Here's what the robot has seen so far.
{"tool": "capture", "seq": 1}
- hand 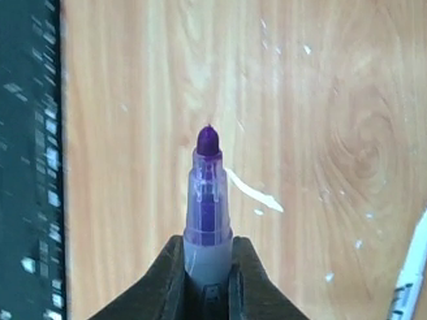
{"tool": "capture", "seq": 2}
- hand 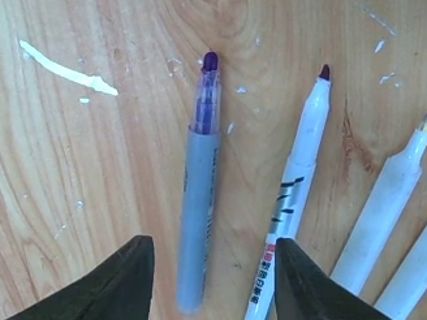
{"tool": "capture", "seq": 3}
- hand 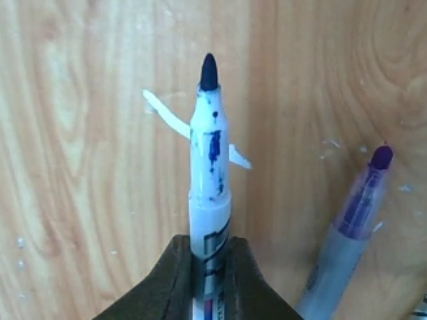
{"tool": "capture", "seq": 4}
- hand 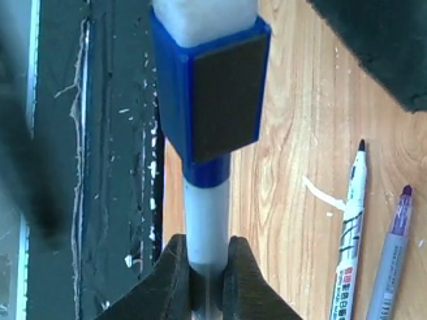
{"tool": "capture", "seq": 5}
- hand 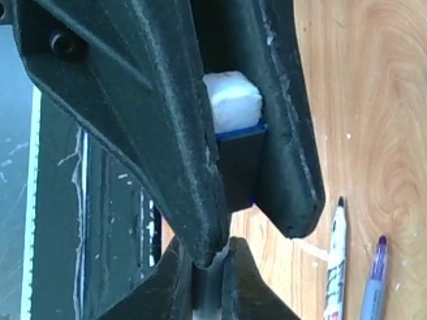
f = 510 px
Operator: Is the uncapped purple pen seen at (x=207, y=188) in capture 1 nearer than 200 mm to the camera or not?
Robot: yes
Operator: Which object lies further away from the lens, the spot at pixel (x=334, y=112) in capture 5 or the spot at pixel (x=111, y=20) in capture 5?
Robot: the spot at pixel (x=334, y=112) in capture 5
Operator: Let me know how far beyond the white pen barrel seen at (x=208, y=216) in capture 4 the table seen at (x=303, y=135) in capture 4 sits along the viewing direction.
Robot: ~192 mm
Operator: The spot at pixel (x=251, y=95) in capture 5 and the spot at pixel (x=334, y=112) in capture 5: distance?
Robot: ~233 mm
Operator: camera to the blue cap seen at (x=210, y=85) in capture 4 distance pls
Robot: ~66 mm
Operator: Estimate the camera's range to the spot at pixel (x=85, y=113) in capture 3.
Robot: ~140 mm
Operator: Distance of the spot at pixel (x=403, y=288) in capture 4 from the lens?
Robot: ~249 mm
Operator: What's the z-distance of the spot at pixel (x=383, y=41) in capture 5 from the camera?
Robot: ~318 mm
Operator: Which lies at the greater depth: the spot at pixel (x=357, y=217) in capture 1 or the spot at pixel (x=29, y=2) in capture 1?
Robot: the spot at pixel (x=29, y=2) in capture 1
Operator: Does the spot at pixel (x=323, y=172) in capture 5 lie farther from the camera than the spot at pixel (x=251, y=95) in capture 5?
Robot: yes
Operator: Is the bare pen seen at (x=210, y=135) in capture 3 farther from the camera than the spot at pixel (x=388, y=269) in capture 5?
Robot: no
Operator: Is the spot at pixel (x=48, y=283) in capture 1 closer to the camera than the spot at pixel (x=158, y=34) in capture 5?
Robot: no
